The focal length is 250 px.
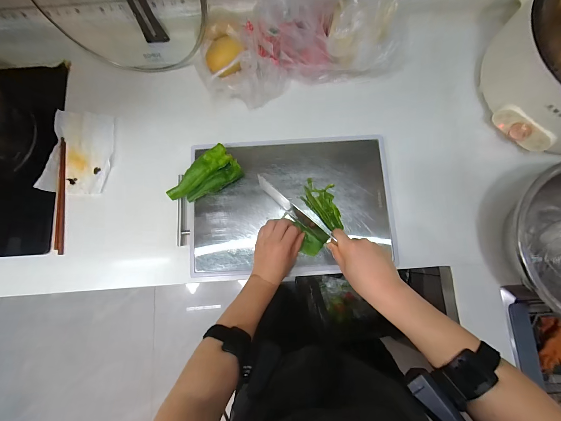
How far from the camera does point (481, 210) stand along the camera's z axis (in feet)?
1.73

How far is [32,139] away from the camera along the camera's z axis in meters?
0.57

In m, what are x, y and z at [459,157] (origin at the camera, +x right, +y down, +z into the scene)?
(0.383, -0.113, 0.543)

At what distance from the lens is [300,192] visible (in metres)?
0.52

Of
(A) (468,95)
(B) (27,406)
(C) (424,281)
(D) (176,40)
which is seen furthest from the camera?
(B) (27,406)

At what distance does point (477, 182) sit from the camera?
0.54m

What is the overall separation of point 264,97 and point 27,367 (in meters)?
1.70

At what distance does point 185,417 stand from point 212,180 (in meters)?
0.36

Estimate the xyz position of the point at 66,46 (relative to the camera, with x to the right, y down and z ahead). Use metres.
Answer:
(-0.499, -0.383, 0.595)

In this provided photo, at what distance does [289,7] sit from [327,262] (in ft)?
1.48

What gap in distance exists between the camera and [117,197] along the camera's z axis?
557mm

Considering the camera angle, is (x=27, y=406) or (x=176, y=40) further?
(x=27, y=406)

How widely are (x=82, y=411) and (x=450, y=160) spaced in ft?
5.96

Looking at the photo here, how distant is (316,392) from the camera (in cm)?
35.6

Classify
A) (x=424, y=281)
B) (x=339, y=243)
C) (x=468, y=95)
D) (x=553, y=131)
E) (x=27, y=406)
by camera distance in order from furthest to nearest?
1. (x=27, y=406)
2. (x=424, y=281)
3. (x=468, y=95)
4. (x=553, y=131)
5. (x=339, y=243)

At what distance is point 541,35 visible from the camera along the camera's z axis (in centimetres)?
43.9

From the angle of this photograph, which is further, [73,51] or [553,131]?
[73,51]

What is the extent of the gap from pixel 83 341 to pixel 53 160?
3.863 ft

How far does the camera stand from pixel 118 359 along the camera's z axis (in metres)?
1.26

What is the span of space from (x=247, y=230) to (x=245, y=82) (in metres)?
0.31

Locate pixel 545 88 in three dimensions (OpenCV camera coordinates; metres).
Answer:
(0.455, -0.209, 0.436)

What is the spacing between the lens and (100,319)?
130.9 cm
